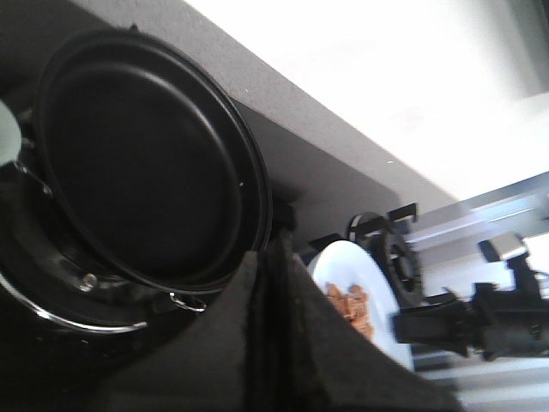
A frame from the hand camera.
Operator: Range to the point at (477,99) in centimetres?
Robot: It's about 72.3 cm away.
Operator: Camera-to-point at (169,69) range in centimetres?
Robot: Looks like 28.3 cm.
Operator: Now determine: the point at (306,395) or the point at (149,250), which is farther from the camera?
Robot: That's the point at (149,250).
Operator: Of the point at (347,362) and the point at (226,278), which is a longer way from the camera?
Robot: The point at (226,278) is the more distant one.
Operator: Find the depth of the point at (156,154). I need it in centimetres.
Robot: About 27.2 cm from the camera.
